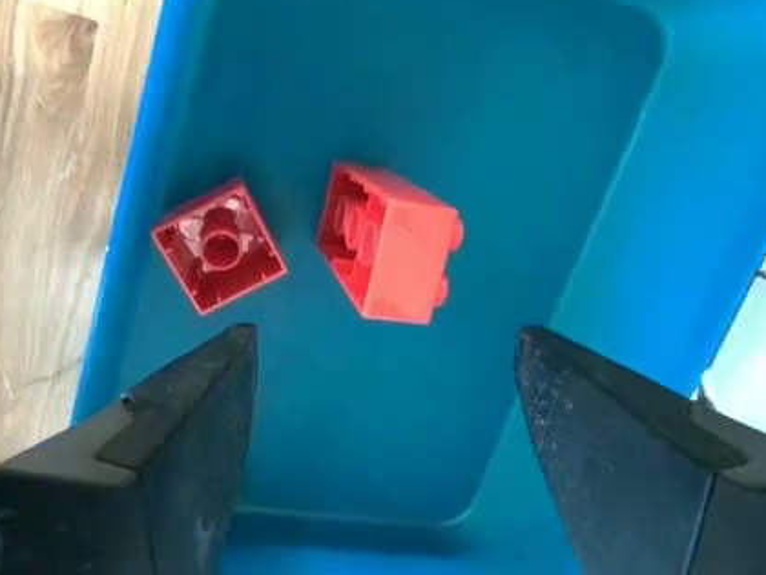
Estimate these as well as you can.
Suppose the lens faces north horizontally: is the red block at pixel <212, 238> more to the east or west of the image centre?
Answer: west
Would cropping away the left half of this picture keep the part of the smooth blue tray at pixel <588, 70> in view?
Answer: yes
